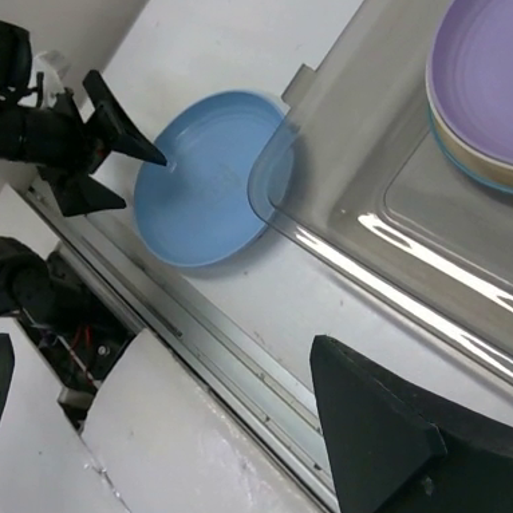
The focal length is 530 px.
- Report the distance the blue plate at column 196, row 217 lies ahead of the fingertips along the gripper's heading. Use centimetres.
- The blue plate at column 196, row 217 is 33.9 cm ahead.
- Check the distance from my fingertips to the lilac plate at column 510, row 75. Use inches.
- 14.3 in.
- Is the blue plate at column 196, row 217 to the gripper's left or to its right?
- Easy: right.
